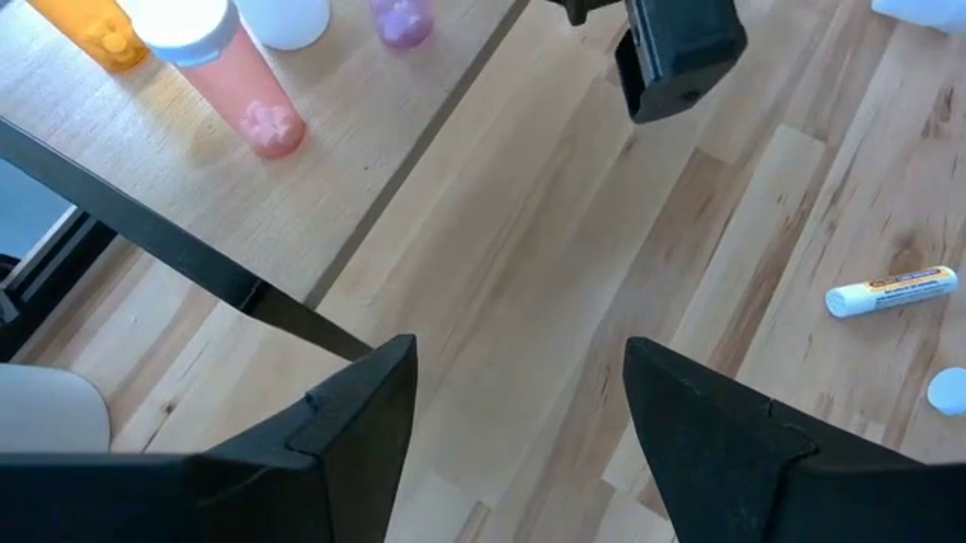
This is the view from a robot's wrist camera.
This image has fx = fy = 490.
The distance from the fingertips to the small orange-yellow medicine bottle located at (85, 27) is 214mm.
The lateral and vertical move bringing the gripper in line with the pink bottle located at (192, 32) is 89mm to the left and 72mm up.
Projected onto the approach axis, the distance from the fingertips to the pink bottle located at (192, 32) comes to 47mm.
